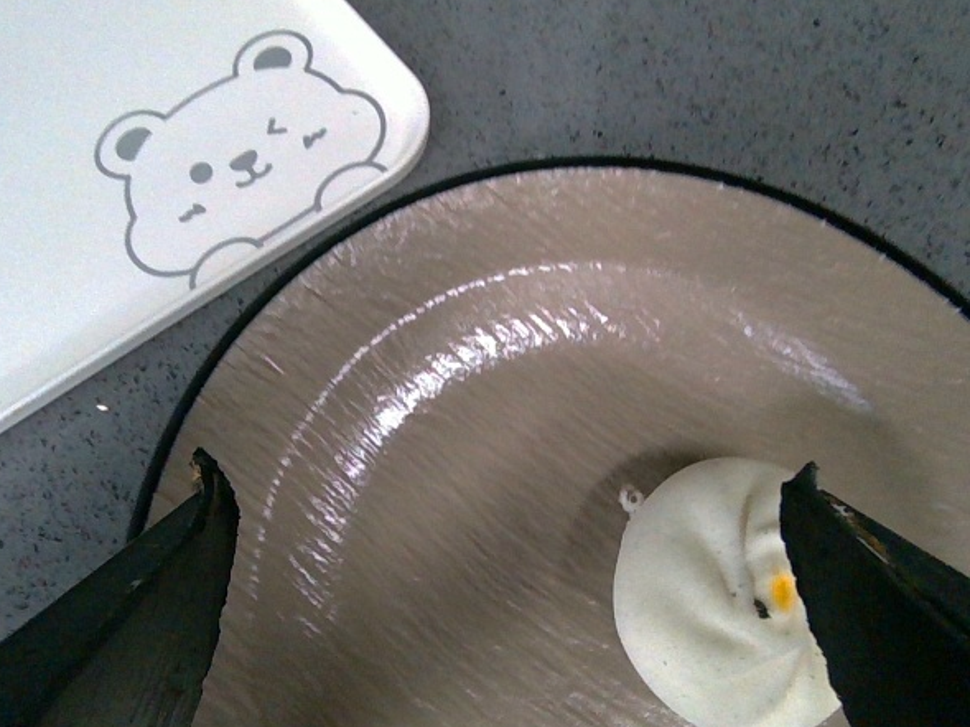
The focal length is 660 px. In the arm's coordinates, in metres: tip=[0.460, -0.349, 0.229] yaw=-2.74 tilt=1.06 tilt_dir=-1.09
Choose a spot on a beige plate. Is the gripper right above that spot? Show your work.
Beige plate: at (430, 419)
Where the gripper would land: (514, 602)
Offset right in the picture ≈ -0.021 m
Offset up in the picture ≈ 0.048 m
Picture right, in the arm's axes = (cos(yaw), sin(yaw)) = (cos(-2.74), sin(-2.74)) = (-0.920, -0.391)
Picture up, in the arm's axes = (-sin(yaw), cos(yaw)) = (0.391, -0.920)
Move = offset right × picture right + offset up × picture up = -0.021 × (-0.920, -0.391) + 0.048 × (0.391, -0.920) = (0.038, -0.036) m
New position = tip + move = (0.460, -0.349) + (0.038, -0.036) = (0.498, -0.385) m
Distance to move = √(0.038² + (-0.036)²) = 0.052 m
Lined up (within 0.02 m)? 0.052 ≥ 0.02, so no
